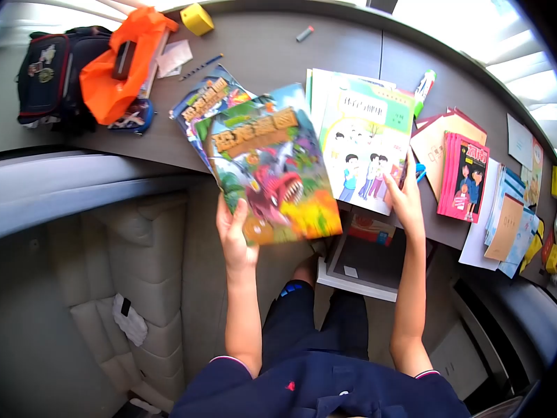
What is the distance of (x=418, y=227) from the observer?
1.077 ft

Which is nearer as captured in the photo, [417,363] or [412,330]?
[417,363]

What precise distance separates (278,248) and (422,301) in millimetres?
921

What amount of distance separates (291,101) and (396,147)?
246 millimetres

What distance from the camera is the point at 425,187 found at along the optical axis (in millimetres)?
412

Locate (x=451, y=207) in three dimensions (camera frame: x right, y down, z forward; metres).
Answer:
(0.396, -0.008, 0.370)

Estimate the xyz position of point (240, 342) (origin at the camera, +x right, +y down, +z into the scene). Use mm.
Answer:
(-72, 270, 369)

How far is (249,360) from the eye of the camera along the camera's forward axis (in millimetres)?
356

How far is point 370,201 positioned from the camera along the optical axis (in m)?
0.410

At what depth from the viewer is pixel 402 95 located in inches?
13.80

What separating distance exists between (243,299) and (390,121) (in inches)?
17.94

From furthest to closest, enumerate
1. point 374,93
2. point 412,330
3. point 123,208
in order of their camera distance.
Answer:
point 123,208, point 374,93, point 412,330

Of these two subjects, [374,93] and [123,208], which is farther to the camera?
[123,208]

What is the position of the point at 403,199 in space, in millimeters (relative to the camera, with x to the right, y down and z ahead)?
(225, -18, 336)

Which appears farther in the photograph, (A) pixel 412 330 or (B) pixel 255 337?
(B) pixel 255 337

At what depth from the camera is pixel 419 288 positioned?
32.4 centimetres

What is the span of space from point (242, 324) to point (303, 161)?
1.046 feet

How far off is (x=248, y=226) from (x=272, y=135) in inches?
6.11

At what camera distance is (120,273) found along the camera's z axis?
1.286 metres

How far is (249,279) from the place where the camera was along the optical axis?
37.8 cm

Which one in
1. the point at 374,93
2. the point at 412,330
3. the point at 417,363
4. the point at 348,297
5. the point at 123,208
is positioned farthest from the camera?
the point at 123,208

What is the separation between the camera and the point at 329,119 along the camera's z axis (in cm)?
39.2

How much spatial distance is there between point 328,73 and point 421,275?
1.419ft
